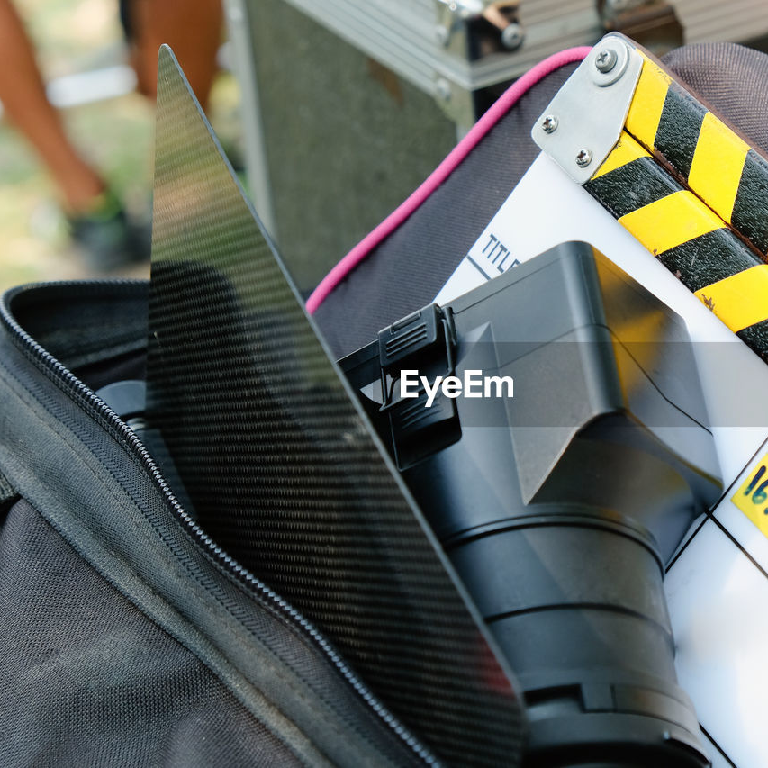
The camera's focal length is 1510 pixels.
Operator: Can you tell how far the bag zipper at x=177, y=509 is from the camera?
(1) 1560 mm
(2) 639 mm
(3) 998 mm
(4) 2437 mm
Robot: 2
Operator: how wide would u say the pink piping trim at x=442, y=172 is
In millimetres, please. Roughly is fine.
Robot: 7 mm
